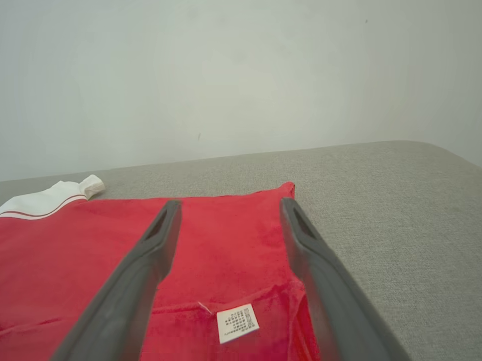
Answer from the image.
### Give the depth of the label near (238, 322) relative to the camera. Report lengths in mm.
roughly 166mm

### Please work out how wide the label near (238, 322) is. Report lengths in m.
roughly 0.027m

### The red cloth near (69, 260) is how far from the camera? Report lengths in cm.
roughly 23.9cm

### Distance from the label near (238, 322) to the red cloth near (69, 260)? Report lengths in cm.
roughly 18.7cm

